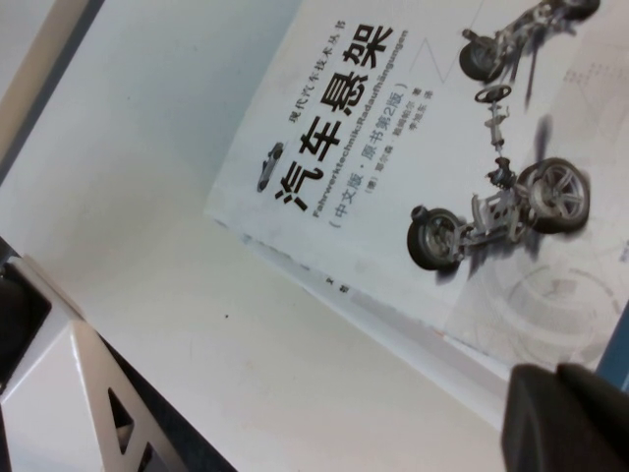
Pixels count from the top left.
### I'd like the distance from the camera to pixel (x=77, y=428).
0.525 metres.

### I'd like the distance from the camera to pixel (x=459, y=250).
0.256 metres.

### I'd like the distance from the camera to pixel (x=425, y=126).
0.275 metres.

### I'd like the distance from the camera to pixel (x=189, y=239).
0.475 metres.

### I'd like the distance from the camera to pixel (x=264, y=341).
0.417 metres.

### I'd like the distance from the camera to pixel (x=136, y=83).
0.553 metres.

